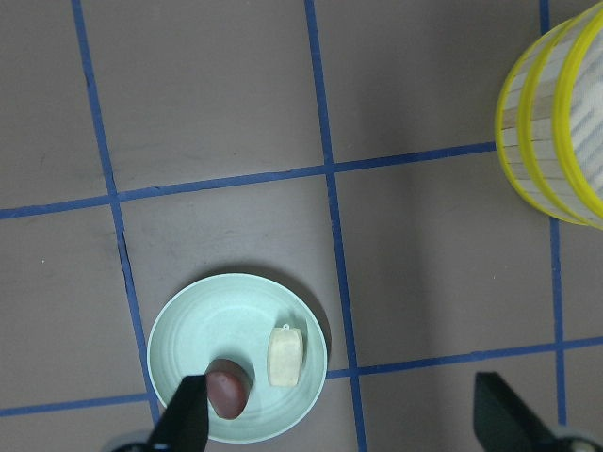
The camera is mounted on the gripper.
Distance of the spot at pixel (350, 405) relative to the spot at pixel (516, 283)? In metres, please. My estimate is 0.239 metres.
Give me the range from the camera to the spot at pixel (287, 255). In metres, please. Looks like 0.492 metres.
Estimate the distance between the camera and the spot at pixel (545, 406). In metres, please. I'd say 0.516 metres.
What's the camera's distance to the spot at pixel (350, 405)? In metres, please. Roughly 0.517 metres.
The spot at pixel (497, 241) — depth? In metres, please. Estimated at 0.488 metres.
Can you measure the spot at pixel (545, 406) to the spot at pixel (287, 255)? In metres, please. About 0.355 metres apart.
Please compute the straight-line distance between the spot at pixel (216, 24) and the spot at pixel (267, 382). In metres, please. About 0.401 metres.
